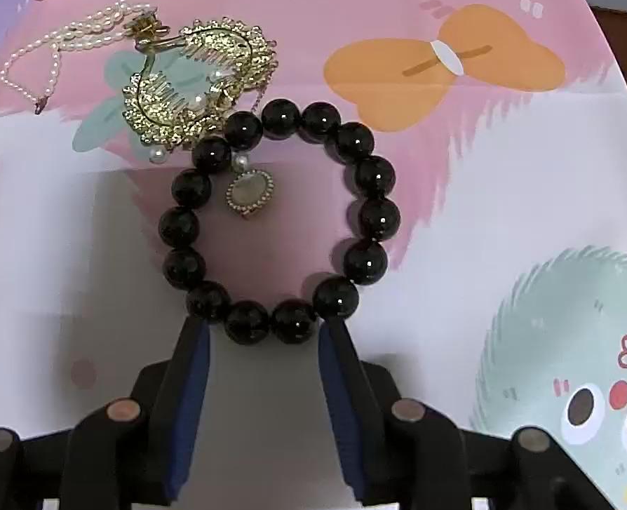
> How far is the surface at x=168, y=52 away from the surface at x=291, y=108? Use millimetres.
~78 millimetres
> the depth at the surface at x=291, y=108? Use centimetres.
~15.7 centimetres
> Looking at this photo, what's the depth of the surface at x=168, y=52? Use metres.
~0.182 metres
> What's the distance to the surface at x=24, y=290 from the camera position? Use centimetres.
~16.0 centimetres
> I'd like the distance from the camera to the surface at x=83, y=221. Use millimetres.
~165 millimetres
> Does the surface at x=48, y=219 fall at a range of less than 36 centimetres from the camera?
yes
